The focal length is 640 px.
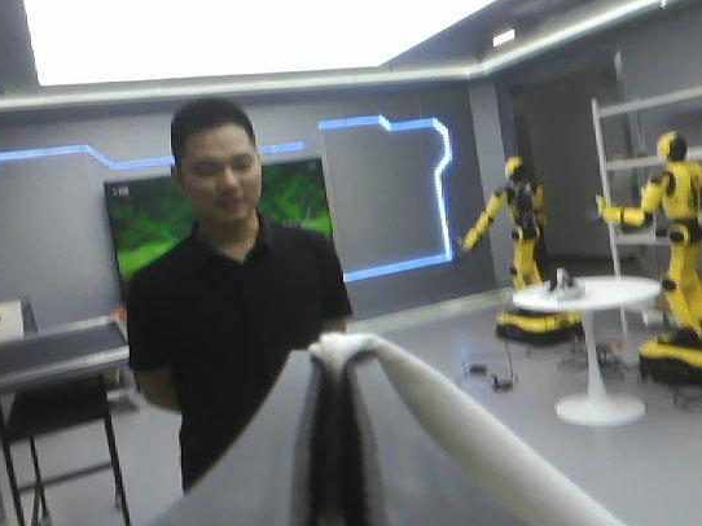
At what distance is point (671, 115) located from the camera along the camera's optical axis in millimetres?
4096

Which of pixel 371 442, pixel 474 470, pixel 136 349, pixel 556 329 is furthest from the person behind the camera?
pixel 556 329

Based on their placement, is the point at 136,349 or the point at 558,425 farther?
the point at 558,425

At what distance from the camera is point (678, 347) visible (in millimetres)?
3944

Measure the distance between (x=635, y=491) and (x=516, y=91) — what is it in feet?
12.001

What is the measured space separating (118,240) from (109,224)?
0.130 metres

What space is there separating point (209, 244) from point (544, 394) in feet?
11.050

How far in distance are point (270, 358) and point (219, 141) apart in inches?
15.34

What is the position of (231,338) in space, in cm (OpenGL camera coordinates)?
(-20.7, -13.1, -110.9)

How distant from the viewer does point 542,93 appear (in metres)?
5.314

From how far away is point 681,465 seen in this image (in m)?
2.982

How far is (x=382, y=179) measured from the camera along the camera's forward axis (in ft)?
17.372

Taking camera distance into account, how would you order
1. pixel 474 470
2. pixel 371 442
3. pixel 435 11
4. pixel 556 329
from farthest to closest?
pixel 556 329
pixel 435 11
pixel 474 470
pixel 371 442

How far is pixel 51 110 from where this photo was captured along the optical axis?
4.429m

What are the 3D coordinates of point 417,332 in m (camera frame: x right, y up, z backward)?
(0.573, -0.595, -5.580)

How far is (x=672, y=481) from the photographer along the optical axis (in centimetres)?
285.4

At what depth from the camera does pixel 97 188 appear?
4.577m

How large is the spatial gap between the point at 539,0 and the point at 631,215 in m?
1.591

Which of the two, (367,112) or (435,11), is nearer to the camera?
(435,11)

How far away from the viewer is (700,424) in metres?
3.359

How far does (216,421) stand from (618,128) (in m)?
4.028

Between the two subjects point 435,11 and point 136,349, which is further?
point 435,11

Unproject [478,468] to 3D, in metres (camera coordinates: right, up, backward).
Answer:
(0.026, -0.041, -0.134)
